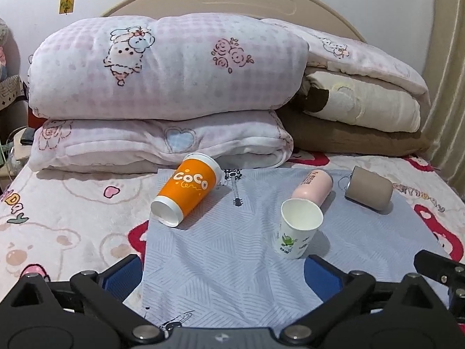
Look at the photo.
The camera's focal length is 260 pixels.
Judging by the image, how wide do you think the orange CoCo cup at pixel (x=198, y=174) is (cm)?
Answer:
6.5
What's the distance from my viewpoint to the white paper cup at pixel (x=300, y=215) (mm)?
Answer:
392
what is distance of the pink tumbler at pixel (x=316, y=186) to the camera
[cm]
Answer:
46.6
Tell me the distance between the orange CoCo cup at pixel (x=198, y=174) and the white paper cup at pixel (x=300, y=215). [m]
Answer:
0.187
